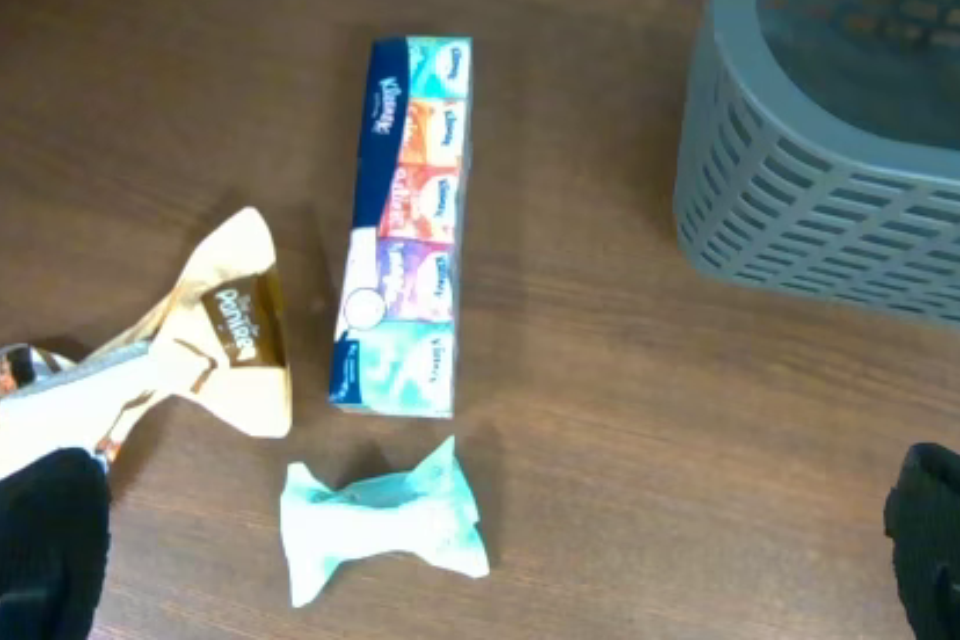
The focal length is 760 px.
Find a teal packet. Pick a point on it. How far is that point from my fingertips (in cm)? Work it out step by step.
Where the fingertips would meet: at (523, 490), depth ~ 9.5 cm
Teal packet: at (406, 511), depth ~ 43.4 cm
Forward = object depth - fingertip depth = 43.4 - 9.5 = 33.9 cm
Right of the fingertips ~ -7.1 cm
Down from the fingertips ~ 13.2 cm
Total distance = sqrt(forward**2 + right**2 + down**2) = sqrt(33.9**2 + (-7.1)**2 + 13.2**2) = 37.1 cm
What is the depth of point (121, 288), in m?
0.521
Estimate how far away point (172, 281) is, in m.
0.526
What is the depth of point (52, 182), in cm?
54.7
